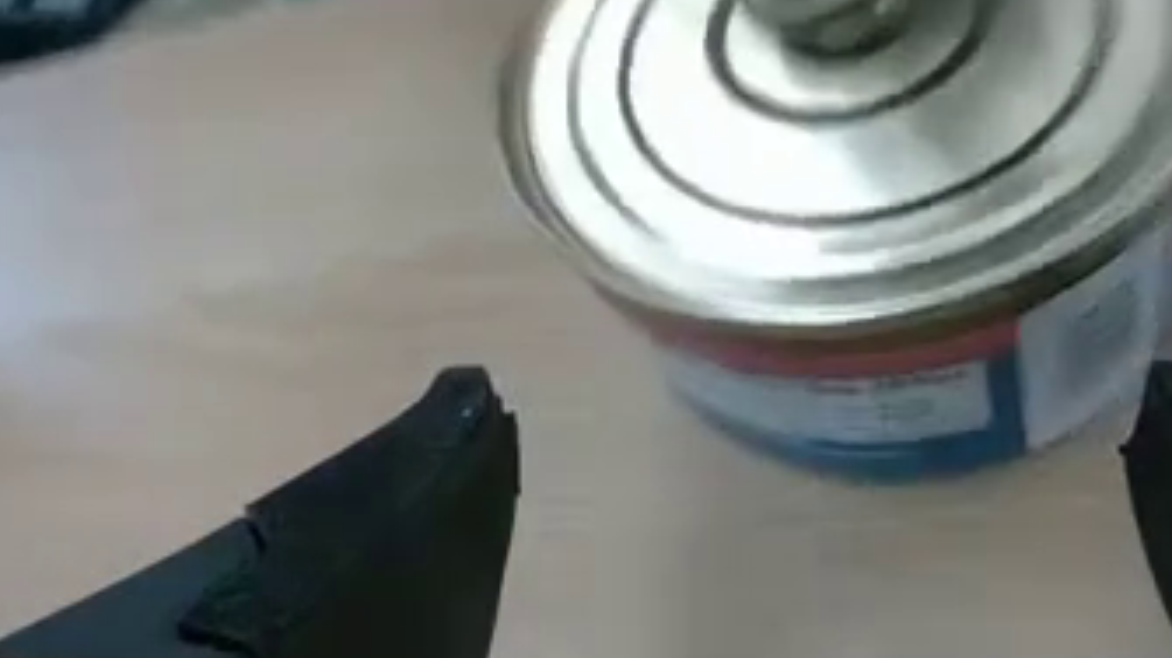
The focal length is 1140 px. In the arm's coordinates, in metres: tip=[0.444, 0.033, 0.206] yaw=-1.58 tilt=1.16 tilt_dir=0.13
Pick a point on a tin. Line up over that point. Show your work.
Tin: at (883, 117)
Going straight down, the gripper lands at: (893, 591)
Error right in the picture ~ 0.012 m
Error up in the picture ~ 0.034 m
Picture right, in the arm's axes = (cos(yaw), sin(yaw)) = (cos(-1.58), sin(-1.58)) = (-0.009, -1.000)
Picture up, in the arm's axes = (-sin(yaw), cos(yaw)) = (1.000, -0.009)
Move = error right * picture right + error up * picture up = 0.012 * (-0.009, -1.000) + 0.034 * (1.000, -0.009) = (0.034, -0.012) m
Target = tip + move = (0.444, 0.033) + (0.034, -0.012) = (0.478, 0.021) m
Distance to move = sqrt(0.034**2 + (-0.012)**2) = 0.036 m
Already lined up (within 0.02 m)? 0.036 >= 0.02, so no
